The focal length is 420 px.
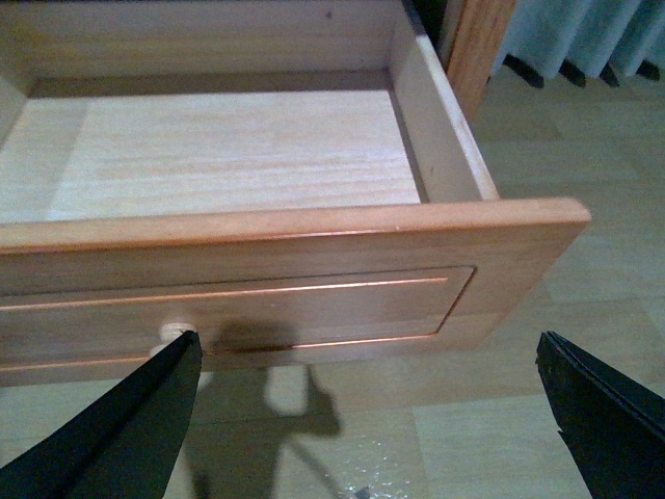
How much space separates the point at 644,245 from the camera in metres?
0.71

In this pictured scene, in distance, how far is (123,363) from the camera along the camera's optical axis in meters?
0.24

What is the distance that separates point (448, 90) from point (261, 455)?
1.565 ft

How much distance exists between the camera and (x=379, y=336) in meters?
0.25

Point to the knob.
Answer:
(171,331)

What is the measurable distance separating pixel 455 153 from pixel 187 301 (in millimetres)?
179

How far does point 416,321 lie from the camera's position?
0.24 m

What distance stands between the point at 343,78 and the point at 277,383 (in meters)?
0.40

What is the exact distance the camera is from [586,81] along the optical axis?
3.174ft

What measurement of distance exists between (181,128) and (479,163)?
0.831ft

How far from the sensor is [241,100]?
1.253ft

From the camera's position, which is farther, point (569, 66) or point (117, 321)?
point (569, 66)

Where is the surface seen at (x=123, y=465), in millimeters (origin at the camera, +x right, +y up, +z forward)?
(-36, -36, 70)

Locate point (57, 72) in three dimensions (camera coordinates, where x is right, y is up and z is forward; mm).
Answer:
(-254, 168, 379)

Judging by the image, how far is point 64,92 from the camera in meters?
0.38

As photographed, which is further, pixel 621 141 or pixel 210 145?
pixel 621 141

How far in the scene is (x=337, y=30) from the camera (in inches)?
14.69

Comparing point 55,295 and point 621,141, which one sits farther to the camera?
point 621,141
